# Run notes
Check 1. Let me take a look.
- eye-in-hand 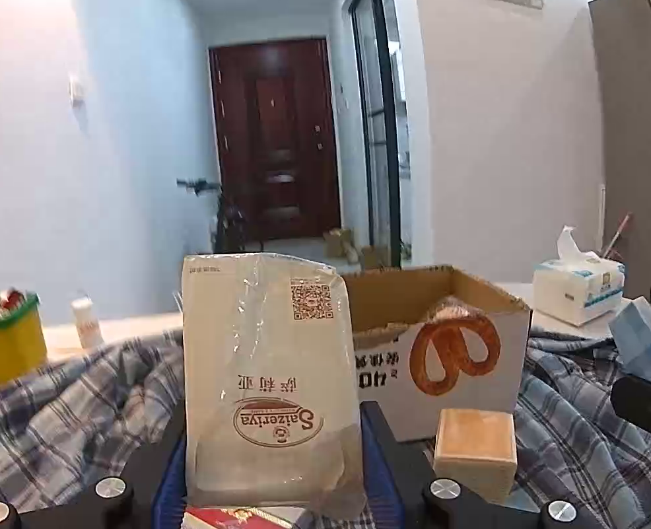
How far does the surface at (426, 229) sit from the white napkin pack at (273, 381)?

Roughly 1.7 m.

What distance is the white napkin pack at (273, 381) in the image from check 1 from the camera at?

Roughly 0.1 m.

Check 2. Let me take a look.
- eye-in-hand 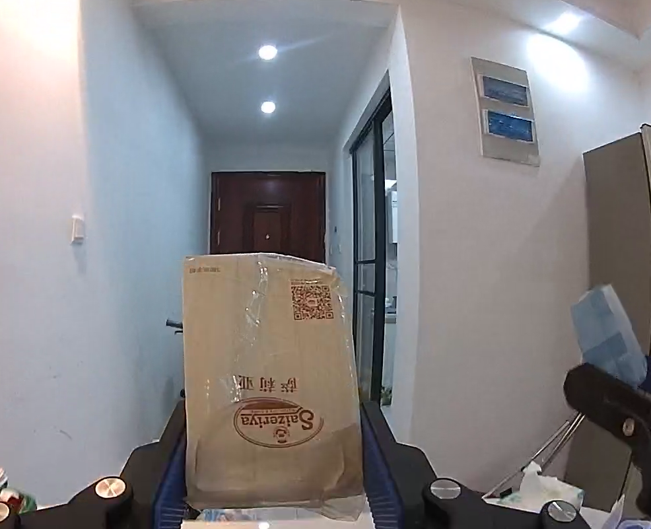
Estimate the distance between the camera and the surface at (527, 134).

Roughly 1.7 m.

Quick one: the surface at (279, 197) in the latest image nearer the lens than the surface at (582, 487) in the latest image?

No.

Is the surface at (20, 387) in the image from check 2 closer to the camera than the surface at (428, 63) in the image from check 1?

Yes.

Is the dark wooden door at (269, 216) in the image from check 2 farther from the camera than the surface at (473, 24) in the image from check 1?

Yes.

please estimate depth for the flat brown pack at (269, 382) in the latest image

Roughly 0.1 m.

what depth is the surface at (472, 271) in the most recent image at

Roughly 1.6 m.

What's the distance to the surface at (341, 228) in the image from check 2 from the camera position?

Roughly 3.7 m.

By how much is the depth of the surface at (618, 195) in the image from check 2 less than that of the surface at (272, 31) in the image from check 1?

2.2 m.

